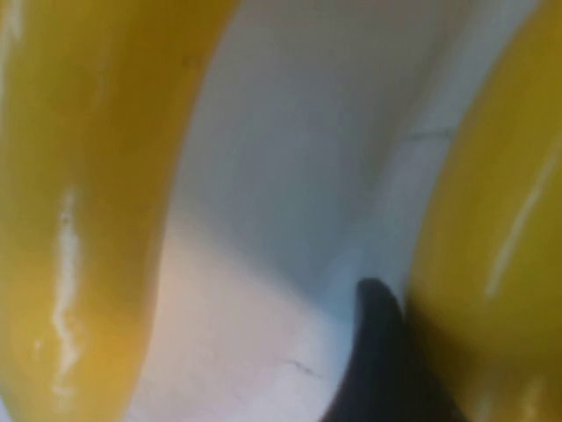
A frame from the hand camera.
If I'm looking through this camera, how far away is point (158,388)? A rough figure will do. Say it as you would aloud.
Six inches
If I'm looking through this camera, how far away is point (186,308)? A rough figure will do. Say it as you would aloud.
Five inches
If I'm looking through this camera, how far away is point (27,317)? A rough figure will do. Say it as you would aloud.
Four inches
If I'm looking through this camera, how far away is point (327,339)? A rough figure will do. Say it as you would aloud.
Five inches
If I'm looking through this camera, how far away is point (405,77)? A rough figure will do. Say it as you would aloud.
Four inches
